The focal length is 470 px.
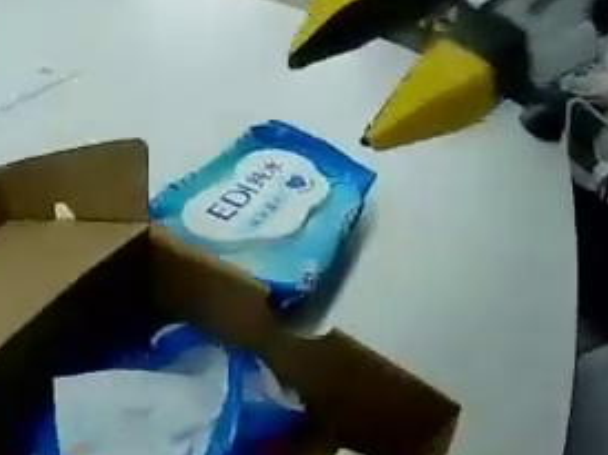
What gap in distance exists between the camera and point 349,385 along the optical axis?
0.601 ft

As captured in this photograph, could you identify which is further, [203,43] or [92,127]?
[203,43]

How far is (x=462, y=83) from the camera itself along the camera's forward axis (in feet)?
0.464

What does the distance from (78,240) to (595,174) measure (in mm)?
1265

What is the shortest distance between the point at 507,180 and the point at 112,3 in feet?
2.133

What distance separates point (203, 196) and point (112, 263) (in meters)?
0.121

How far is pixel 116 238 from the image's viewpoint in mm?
189

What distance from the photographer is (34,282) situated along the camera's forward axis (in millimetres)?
171

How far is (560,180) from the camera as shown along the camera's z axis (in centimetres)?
54.8

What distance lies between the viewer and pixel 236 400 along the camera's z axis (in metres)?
0.177

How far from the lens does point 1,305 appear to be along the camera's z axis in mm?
161

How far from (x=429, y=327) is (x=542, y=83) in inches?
8.13

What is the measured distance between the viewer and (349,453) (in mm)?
167

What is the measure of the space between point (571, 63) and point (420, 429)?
0.487ft

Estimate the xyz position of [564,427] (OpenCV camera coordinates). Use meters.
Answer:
(0.195, 0.133, 0.277)

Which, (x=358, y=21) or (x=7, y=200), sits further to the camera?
(x=7, y=200)

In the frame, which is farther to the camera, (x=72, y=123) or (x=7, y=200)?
(x=72, y=123)

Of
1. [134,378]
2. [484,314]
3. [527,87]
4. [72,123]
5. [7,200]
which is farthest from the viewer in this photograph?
[72,123]

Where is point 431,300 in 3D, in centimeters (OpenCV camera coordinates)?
(9.5, 5.1, 33.2)

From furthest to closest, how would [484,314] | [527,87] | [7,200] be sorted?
1. [484,314]
2. [7,200]
3. [527,87]

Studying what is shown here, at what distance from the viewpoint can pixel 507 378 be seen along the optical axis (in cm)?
29.6

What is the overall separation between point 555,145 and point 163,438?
0.684m

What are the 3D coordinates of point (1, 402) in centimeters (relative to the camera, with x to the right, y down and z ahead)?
(-11.2, 6.6, 13.9)
